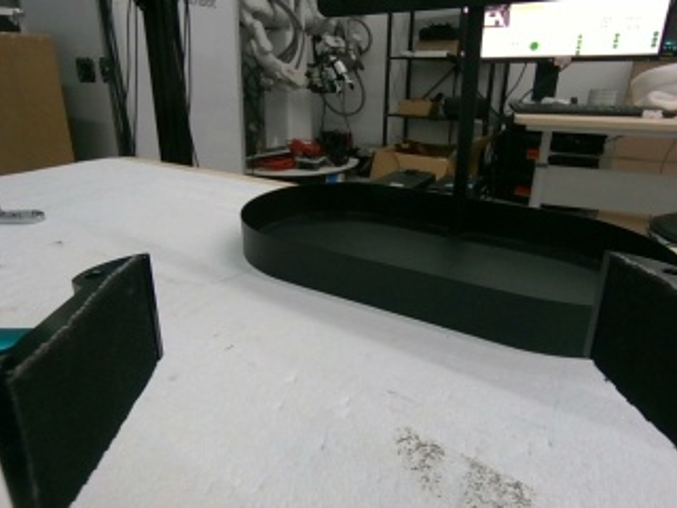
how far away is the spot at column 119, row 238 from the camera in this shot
About 0.38 metres.
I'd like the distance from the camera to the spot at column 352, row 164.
About 3.25 metres.
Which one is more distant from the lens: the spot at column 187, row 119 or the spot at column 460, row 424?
The spot at column 187, row 119.
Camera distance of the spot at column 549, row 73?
About 1.62 metres.
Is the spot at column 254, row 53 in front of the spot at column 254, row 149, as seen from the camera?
Yep.
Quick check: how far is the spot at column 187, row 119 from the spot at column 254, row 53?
About 1.45 metres.
